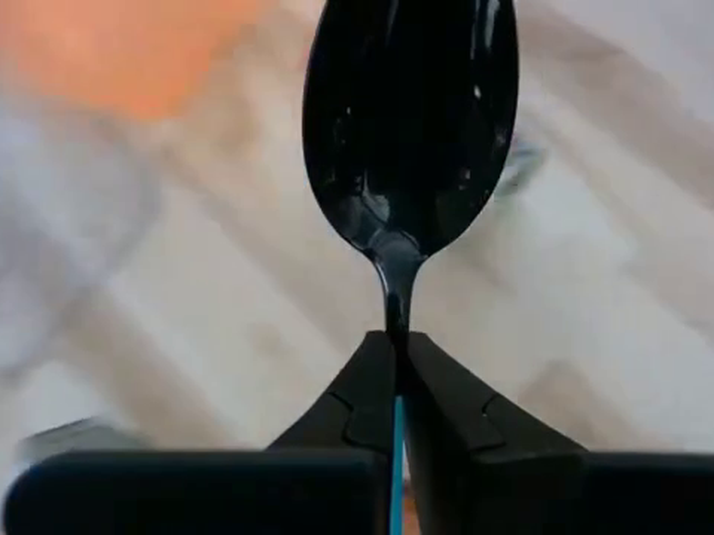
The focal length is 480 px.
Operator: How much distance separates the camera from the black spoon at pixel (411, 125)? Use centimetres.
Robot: Depth: 10.0 centimetres.
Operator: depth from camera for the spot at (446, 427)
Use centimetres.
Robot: Its depth is about 6.7 centimetres.
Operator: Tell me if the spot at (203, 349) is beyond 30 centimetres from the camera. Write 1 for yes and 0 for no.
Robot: 0
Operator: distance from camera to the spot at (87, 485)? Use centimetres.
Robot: 3.5 centimetres.
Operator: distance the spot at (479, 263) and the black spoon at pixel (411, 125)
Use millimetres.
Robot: Around 135 millimetres, point to point.
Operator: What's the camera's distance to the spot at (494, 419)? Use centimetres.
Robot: Maybe 6.6 centimetres.
